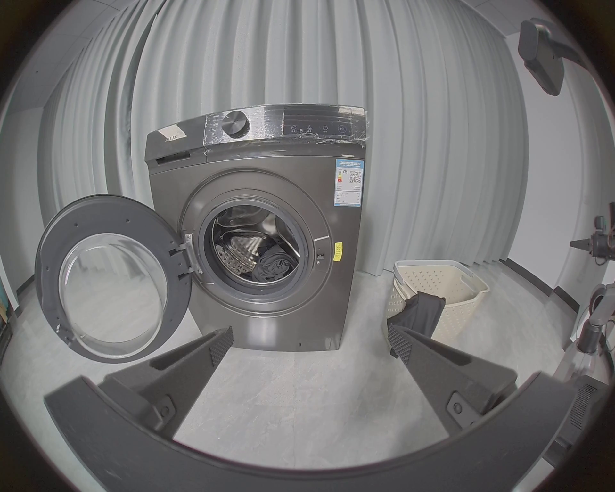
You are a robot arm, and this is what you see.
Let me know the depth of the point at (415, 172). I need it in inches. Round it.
approximately 34 in
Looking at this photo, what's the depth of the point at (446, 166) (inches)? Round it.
approximately 33 in
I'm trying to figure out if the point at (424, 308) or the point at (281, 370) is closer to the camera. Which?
the point at (424, 308)
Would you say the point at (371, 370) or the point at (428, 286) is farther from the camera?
the point at (428, 286)
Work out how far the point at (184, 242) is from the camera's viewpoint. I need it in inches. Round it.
approximately 17 in
